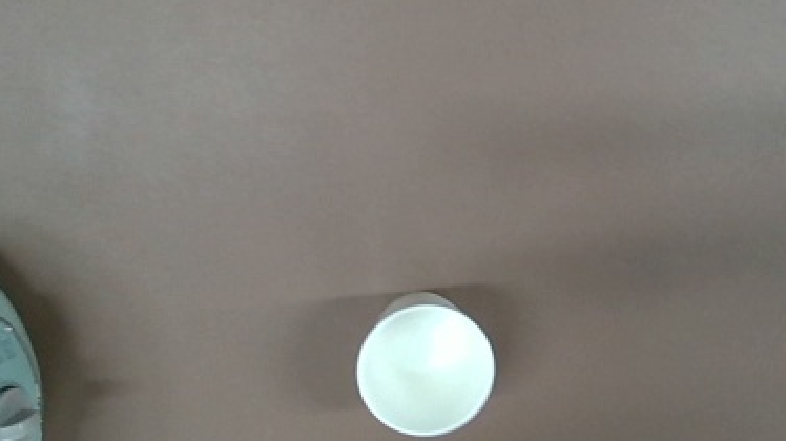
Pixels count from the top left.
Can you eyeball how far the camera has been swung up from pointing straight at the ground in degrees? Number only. 7
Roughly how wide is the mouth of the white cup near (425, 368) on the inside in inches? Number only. 3
